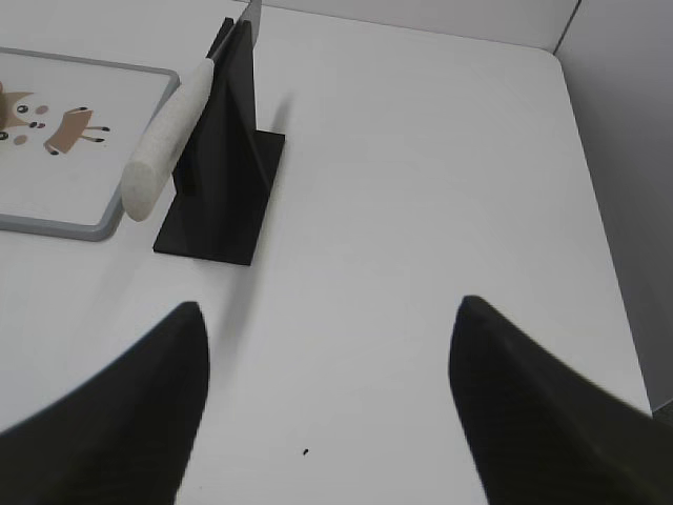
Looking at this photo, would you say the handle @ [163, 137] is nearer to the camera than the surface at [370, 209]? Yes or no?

Yes

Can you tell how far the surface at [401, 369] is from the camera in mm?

368

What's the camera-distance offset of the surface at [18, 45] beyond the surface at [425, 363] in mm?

179

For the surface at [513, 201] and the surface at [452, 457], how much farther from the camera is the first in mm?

145

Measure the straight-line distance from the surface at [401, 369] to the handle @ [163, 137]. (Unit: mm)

222

